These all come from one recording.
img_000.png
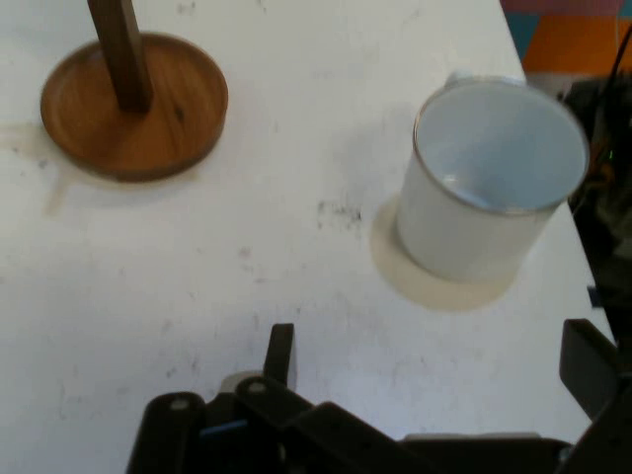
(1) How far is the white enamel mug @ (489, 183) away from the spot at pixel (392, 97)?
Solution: 12.4 centimeters
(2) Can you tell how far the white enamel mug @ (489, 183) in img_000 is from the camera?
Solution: 46.0 centimeters
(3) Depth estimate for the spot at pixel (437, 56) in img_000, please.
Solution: 55.4 centimeters
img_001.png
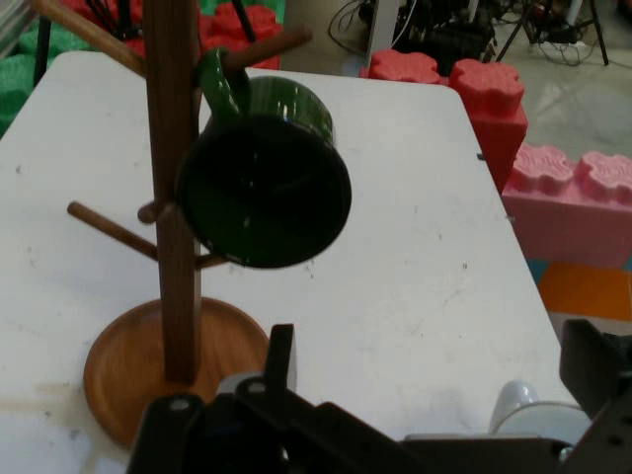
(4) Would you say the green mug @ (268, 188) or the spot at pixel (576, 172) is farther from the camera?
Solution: the spot at pixel (576, 172)
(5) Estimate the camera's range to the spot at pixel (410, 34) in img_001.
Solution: 215.3 centimeters
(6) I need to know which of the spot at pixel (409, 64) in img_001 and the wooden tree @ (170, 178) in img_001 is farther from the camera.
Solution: the spot at pixel (409, 64) in img_001
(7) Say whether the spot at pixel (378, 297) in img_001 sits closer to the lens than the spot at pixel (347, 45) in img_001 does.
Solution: yes
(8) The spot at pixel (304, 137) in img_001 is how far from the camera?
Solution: 29.3 centimeters
